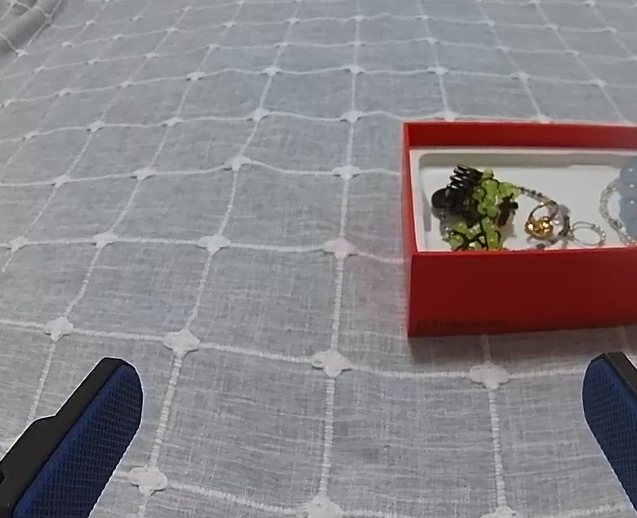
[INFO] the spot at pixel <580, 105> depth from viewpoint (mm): 364
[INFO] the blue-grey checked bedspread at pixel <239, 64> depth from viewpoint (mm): 454
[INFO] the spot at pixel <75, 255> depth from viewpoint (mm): 297
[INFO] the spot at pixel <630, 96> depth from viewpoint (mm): 371
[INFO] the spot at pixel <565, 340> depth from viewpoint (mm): 228
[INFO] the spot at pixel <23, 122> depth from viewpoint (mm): 429
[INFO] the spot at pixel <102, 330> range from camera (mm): 254
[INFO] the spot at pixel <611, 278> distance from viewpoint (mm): 201
